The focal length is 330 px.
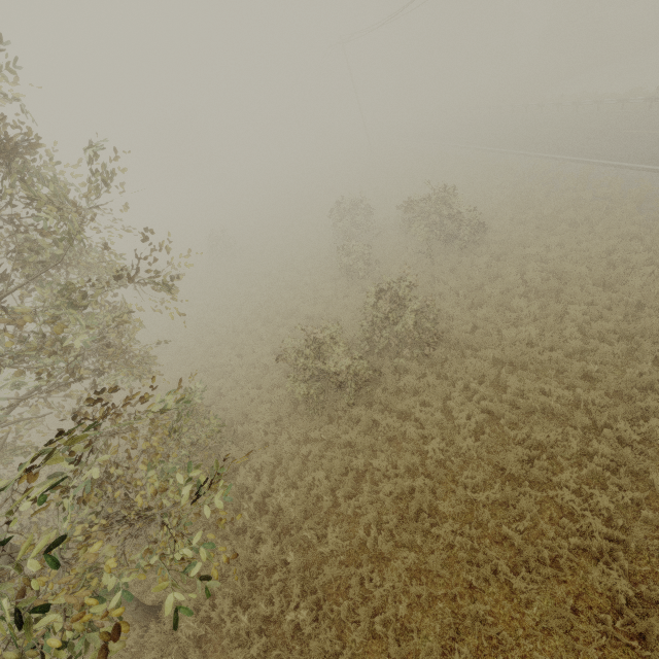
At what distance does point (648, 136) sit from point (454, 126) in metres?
23.0

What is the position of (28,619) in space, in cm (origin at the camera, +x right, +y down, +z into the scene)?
(-165, 158, 180)

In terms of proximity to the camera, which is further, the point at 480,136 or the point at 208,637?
the point at 480,136

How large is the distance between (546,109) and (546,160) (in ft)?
44.8

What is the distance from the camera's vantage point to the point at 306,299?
60.6 feet

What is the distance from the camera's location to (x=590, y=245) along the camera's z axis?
1316cm

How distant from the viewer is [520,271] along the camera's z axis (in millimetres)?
13805

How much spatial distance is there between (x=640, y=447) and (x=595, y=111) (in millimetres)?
29409

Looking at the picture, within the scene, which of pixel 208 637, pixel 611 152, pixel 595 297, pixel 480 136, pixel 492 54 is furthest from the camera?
pixel 492 54

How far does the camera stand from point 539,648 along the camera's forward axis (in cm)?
571

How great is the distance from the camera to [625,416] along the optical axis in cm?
817

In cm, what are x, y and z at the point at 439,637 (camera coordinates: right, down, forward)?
(213, 598, 639)

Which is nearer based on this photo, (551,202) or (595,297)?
(595,297)

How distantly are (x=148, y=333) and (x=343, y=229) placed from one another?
14650mm

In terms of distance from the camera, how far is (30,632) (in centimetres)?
177

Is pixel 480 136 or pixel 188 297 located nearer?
pixel 188 297

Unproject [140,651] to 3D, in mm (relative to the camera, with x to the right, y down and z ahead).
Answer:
(-4596, 7828, 8016)

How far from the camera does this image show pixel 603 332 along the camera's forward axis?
9773 millimetres

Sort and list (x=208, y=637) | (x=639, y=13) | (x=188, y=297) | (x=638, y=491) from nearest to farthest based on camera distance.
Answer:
(x=638, y=491) → (x=208, y=637) → (x=188, y=297) → (x=639, y=13)

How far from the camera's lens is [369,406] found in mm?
11375
